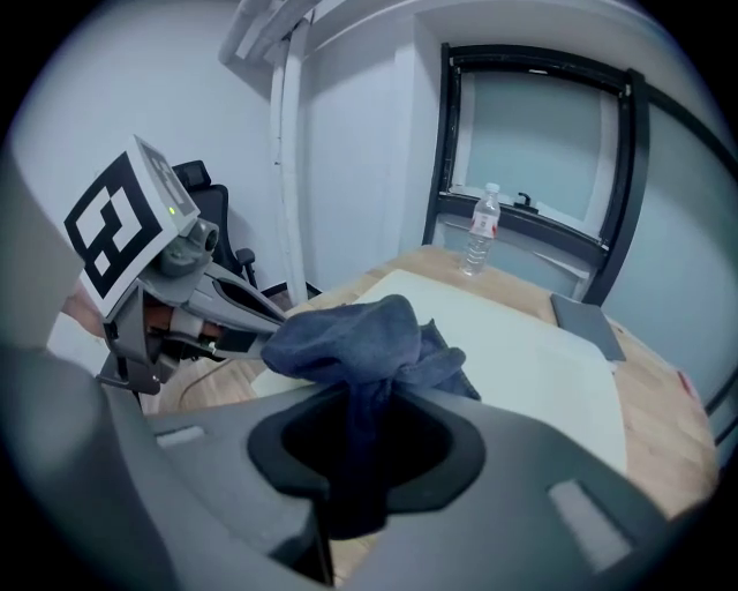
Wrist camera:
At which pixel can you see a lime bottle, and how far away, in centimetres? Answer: no lime bottle in view
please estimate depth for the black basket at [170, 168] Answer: not in frame
